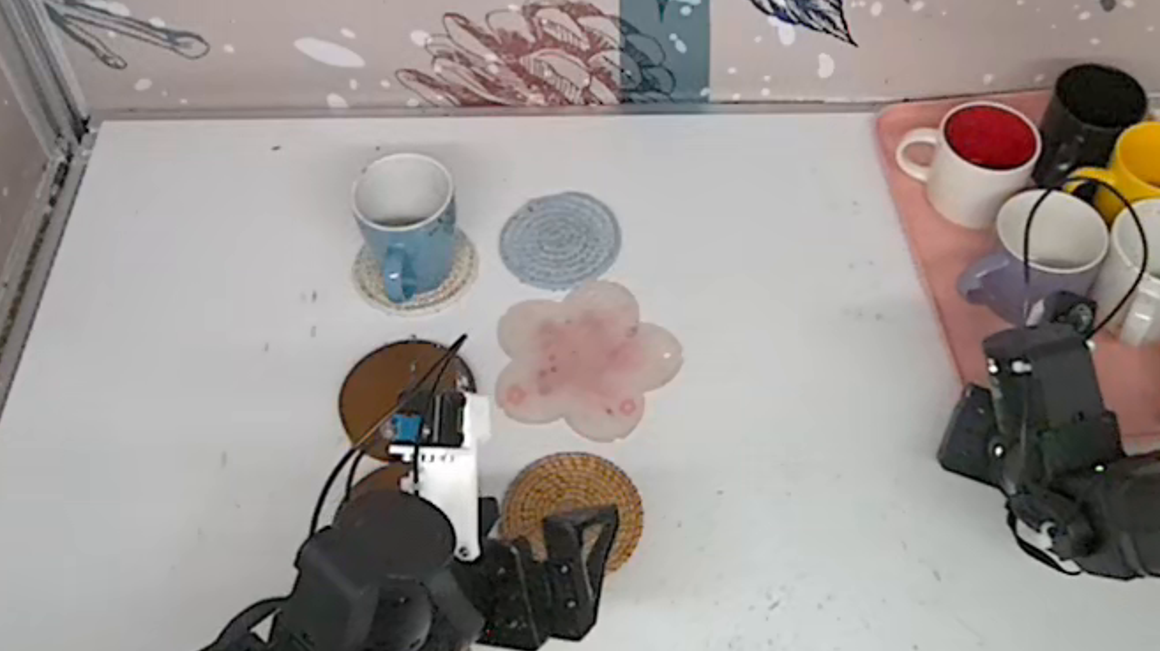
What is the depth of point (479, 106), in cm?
127.0
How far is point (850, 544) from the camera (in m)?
0.952
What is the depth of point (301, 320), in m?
1.085
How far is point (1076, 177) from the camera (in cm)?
107.6
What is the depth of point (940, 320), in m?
1.067
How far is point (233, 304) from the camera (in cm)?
109.4
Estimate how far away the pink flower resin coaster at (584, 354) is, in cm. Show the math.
Physical size ≈ 14.8 cm
Endpoints: (498, 333), (671, 376)
Apparent size = sqrt((671 - 498)^2 + (376 - 333)^2) = 178 px
Focal length ≈ 1280 px
Depth = focal length * physical size / apparent size = 1280 * 14.8 / 178 = 106.4 cm
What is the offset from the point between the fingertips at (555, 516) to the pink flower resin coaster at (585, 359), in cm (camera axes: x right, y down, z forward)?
1.3, -6.9, 25.8
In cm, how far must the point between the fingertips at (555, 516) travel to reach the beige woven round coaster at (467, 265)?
36.6
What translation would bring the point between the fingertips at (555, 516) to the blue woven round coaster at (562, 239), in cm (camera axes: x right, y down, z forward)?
-0.8, -16.7, 33.2
